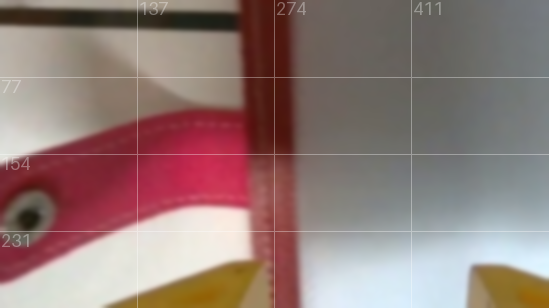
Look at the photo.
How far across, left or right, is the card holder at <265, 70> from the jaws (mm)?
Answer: Left: 19 millimetres.
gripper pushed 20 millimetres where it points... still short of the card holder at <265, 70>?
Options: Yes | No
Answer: Yes
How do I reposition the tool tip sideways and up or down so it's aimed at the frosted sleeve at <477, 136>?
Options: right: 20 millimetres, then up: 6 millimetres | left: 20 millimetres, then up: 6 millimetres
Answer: right: 20 millimetres, then up: 6 millimetres
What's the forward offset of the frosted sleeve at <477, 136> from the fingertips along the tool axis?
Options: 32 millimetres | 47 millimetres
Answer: 32 millimetres
